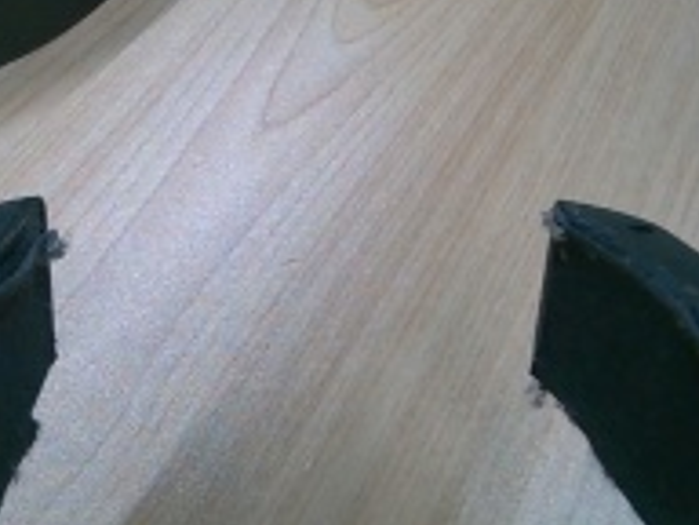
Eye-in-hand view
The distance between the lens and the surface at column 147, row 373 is 13.3 cm.
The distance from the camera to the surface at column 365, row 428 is 13.3 cm.
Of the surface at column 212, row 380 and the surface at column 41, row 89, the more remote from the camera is the surface at column 41, row 89.
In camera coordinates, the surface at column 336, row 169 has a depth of 16.1 cm.
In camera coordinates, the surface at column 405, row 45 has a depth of 18.1 cm.
